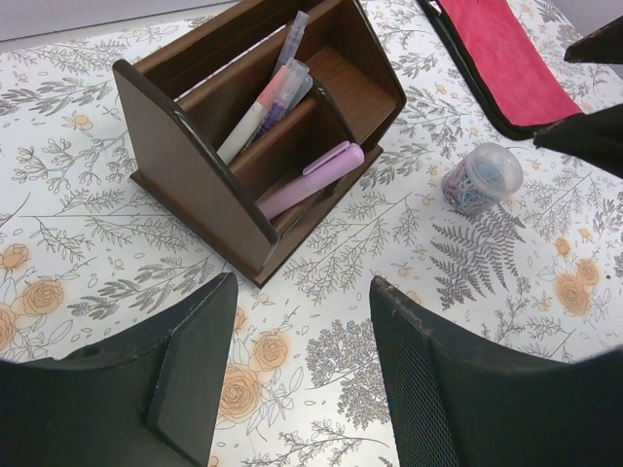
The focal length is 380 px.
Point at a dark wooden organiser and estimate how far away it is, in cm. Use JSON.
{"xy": [355, 99], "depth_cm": 31.5}
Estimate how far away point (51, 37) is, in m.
0.375
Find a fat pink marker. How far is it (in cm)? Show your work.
Position in the image: (345, 158)
Edges: (304, 169), (318, 190)
Size in the image = √((318 - 304)² + (190 - 169)²) = 25 px
Physical size ≈ 1.9 cm
Distance from the camera = focal length · physical size / size in the image = 380 · 1.9 / 25 = 28.9 cm
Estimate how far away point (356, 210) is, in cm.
37.9
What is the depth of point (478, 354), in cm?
7.4
